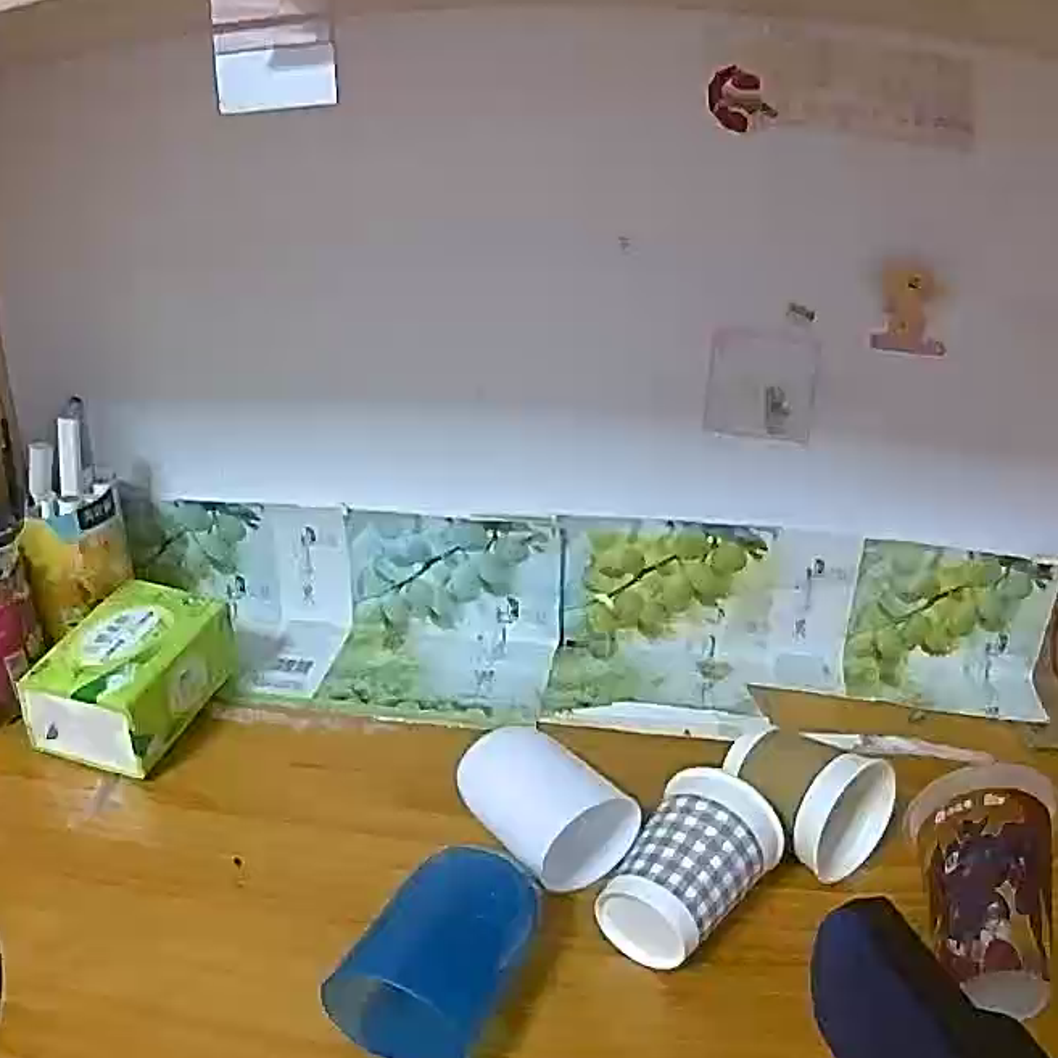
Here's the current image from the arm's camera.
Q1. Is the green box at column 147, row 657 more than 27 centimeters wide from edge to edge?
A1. no

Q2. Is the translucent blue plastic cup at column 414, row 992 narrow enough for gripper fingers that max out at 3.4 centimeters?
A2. no

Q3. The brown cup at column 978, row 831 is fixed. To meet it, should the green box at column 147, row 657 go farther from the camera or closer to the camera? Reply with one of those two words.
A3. closer

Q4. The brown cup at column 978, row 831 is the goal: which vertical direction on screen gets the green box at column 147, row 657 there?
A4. down

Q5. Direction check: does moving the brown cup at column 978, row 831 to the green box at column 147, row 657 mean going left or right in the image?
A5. left

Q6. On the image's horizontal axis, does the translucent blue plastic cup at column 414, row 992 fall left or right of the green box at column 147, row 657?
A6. right

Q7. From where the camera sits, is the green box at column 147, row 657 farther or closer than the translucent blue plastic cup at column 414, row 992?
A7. farther

